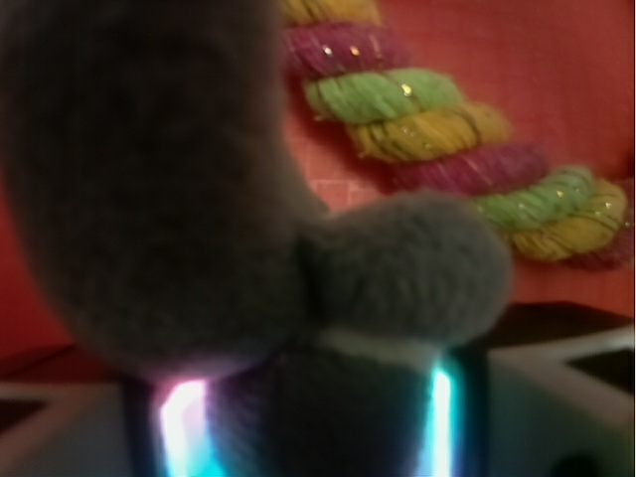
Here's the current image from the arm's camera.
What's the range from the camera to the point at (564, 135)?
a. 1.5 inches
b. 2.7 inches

b

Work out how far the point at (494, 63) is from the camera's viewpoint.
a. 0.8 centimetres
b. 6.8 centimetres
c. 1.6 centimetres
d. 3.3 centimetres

b

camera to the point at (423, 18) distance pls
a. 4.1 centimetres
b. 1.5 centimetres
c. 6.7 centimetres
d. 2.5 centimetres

c

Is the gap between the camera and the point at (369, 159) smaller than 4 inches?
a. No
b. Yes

b

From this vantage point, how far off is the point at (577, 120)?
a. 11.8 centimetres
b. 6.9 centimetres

b

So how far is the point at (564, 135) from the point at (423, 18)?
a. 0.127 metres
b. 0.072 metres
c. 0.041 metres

c

